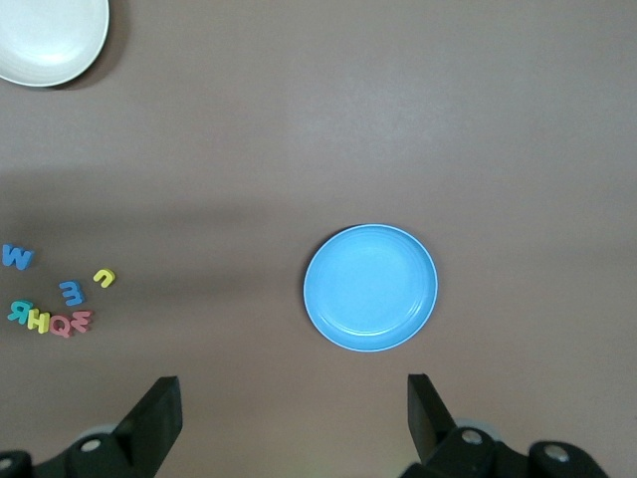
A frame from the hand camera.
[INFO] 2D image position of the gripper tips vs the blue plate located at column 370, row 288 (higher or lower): lower
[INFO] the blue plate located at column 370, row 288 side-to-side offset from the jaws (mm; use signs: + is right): +90
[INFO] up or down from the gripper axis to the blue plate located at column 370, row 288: down
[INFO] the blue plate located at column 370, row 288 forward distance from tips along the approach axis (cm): 41.5
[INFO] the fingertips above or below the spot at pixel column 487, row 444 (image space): above
